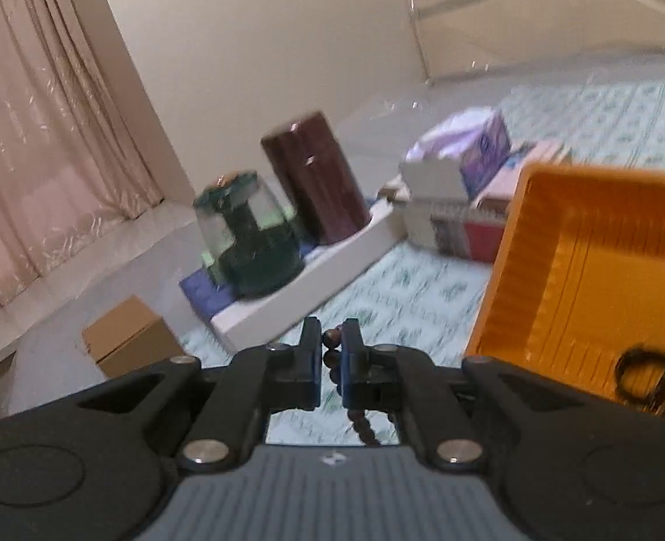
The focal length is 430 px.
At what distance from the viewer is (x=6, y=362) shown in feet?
3.670

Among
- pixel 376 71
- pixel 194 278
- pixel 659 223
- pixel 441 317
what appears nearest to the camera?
pixel 659 223

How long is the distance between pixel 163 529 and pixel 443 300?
1.694 ft

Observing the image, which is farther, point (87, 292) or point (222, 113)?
point (222, 113)

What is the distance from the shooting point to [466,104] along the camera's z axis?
1268 millimetres

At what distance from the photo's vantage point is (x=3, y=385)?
110.7 cm

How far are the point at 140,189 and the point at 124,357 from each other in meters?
1.578

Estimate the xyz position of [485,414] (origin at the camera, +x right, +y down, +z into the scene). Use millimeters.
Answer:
(31, 30, 81)

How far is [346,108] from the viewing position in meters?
1.652

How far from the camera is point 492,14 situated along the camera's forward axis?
56.26 inches

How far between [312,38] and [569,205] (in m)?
1.431

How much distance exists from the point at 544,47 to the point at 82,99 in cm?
201.5

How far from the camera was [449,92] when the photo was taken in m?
1.493

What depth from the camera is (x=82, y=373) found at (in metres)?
0.734

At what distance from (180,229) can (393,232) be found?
2.892 ft

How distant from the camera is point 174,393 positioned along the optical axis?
3.24 inches

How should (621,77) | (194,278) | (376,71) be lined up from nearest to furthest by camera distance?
1. (194,278)
2. (621,77)
3. (376,71)

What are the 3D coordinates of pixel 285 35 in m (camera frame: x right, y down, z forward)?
(-0.180, -0.875, 1.451)

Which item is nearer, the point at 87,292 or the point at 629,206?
the point at 629,206

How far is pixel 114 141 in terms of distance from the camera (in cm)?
177.7

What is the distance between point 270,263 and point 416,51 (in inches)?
63.77

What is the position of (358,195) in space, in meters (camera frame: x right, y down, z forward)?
(0.041, -0.119, 0.682)

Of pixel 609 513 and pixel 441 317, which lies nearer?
pixel 609 513
